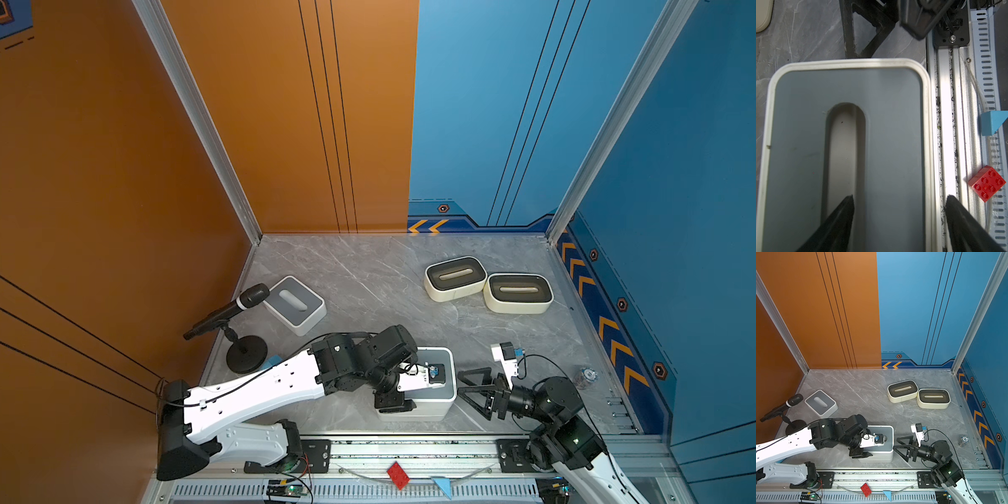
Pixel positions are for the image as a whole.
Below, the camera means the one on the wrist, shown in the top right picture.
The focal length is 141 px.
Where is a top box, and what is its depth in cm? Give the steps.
Location: (797, 141)
Opposite edges: (761, 155), (933, 155)
Apparent size = 933 - 761 = 172 px
Physical size: about 11.9 cm
Distance from the camera = focal length * physical size / apparent size = 141 * 11.9 / 172 = 9.8 cm
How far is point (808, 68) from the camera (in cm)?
10.7
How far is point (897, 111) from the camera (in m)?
0.100
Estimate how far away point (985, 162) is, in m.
0.261
